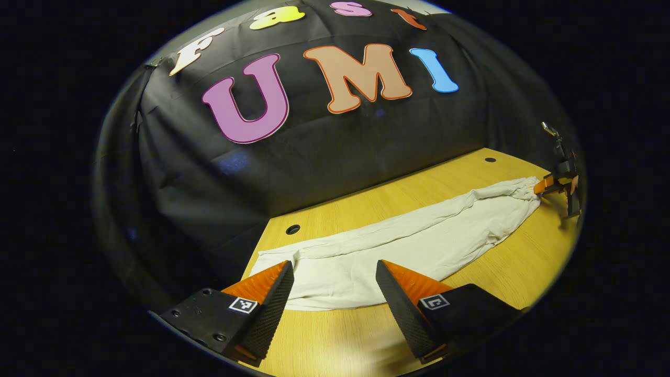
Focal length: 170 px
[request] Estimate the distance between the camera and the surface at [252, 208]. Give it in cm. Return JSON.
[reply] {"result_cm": 60.5}
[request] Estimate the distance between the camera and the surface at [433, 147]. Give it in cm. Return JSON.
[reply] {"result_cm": 58.1}
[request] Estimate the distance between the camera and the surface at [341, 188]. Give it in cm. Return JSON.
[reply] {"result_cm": 62.3}
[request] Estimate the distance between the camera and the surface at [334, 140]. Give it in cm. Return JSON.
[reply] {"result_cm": 52.5}
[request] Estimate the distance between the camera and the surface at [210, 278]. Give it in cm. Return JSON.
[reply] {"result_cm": 56.3}
